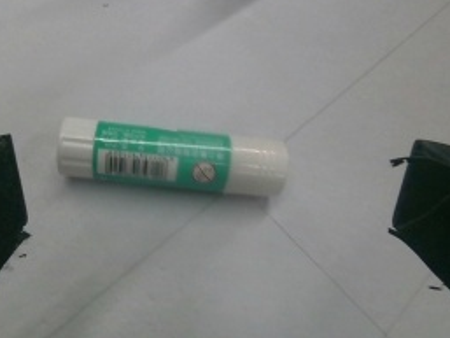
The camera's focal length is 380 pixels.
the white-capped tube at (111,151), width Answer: Approximately 23 millimetres.
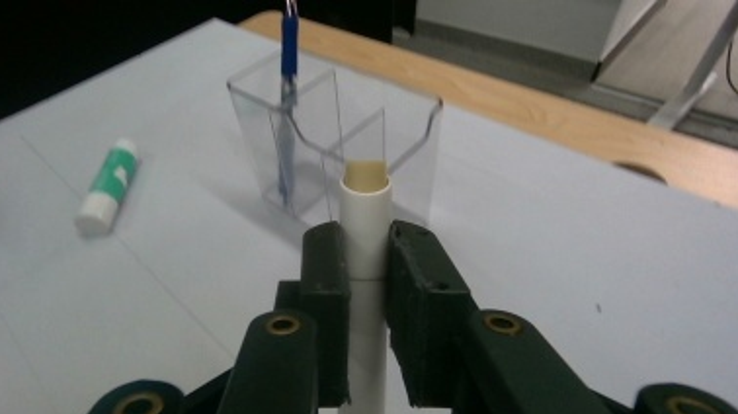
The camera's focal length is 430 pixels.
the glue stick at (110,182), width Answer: Approximately 26 millimetres.
